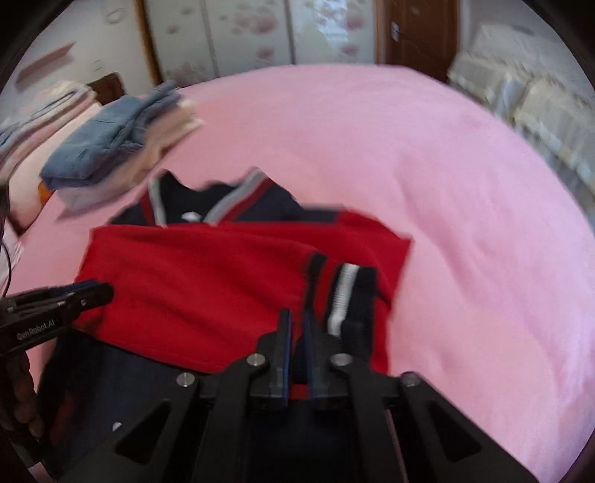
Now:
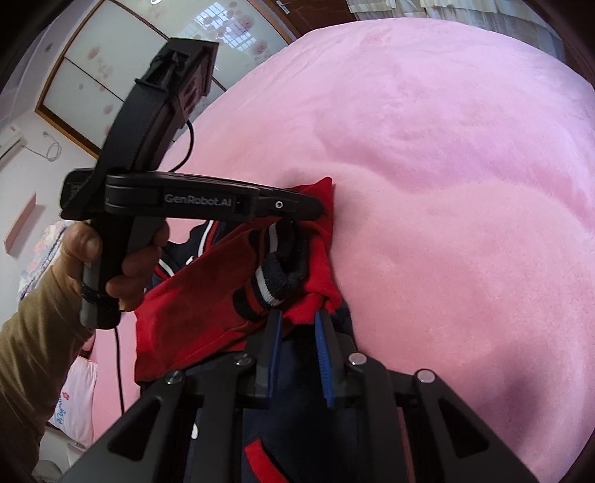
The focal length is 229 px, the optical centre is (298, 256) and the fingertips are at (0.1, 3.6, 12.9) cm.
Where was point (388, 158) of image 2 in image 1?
[465, 261]
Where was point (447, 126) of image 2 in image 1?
[516, 264]
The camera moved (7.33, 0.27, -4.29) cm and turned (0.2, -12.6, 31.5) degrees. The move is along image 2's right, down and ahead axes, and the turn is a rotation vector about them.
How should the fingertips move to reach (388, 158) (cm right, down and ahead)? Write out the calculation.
In image 1: (465, 261)
Lens distortion: too large to triangulate
Depth ≈ 15.9 cm
Right of the camera ≈ 7.1 cm
Down from the camera ≈ -7.7 cm
From the fingertips = (right, down, depth) - fingertips = (7.1, -7.7, 15.9) - (0.1, 3.6, 12.9) = (7.0, -11.3, 3.0) cm
If I closed now, would that point be between the fingertips? no
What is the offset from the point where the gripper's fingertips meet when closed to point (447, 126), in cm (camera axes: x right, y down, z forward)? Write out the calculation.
In image 1: (516, 264)
Lens distortion: too large to triangulate
Depth ≈ 13.4 cm
Right of the camera ≈ 12.0 cm
Down from the camera ≈ -10.5 cm
From the fingertips = (right, down, depth) - fingertips = (12.0, -10.5, 13.4) - (0.1, 3.6, 12.9) = (11.9, -14.1, 0.5) cm
If I closed now, would that point be between the fingertips? no
